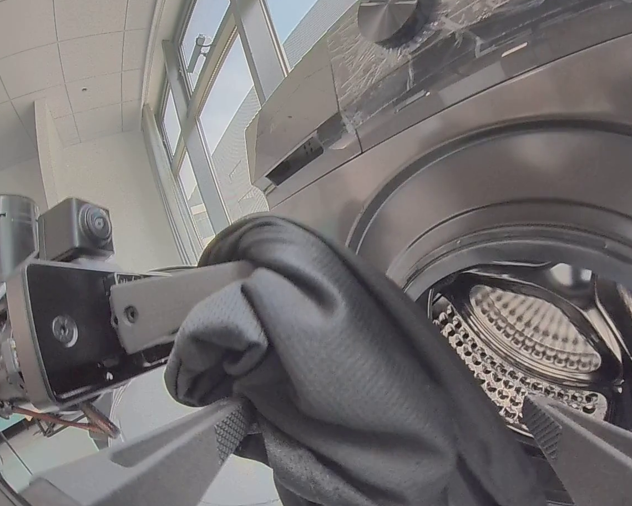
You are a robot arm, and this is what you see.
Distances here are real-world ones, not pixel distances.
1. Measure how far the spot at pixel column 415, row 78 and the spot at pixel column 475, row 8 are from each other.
0.059m
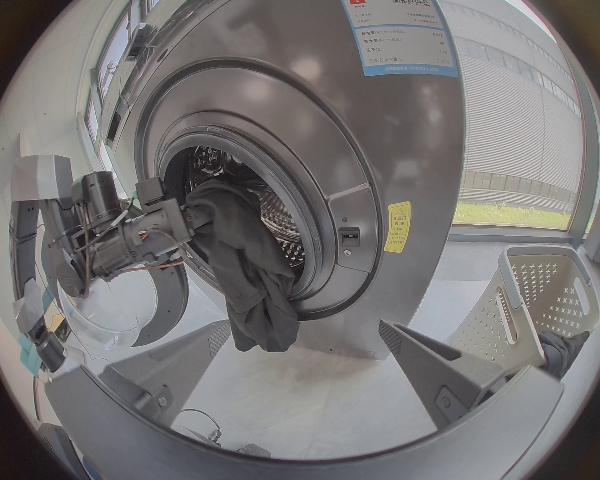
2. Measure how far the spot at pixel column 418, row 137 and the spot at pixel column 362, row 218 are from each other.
0.083m
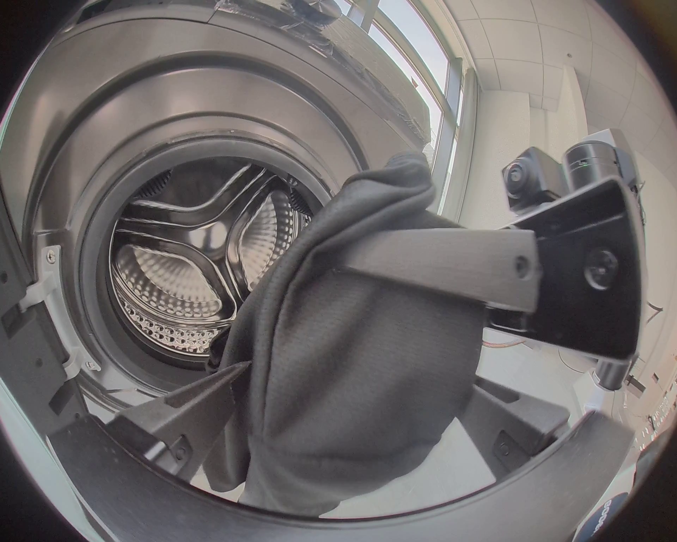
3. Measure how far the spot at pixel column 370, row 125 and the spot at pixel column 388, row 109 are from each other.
0.047m
